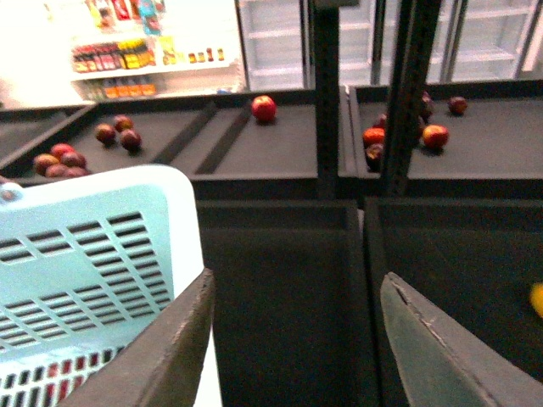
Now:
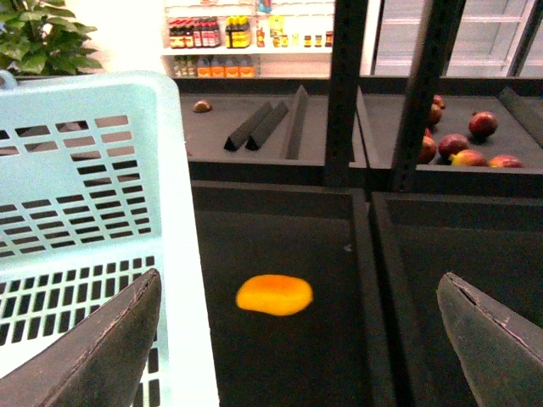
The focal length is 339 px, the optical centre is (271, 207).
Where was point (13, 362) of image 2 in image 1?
out of view
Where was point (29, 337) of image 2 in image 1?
out of view
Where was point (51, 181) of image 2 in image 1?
[67, 276]
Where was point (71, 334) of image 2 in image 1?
on the gripper
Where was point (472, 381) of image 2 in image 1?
on the gripper
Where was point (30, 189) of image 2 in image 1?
[48, 285]
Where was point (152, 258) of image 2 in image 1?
hidden
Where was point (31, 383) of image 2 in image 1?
on the gripper
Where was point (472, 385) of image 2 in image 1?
on the gripper
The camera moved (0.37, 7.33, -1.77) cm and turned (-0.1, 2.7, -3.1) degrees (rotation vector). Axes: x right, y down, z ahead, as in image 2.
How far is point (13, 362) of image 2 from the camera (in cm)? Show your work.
In image 1: out of view, so can't triangulate
Estimated depth ≈ 31.3 cm
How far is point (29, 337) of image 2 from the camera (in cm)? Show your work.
In image 1: out of view, so can't triangulate
Estimated depth ≈ 32.4 cm
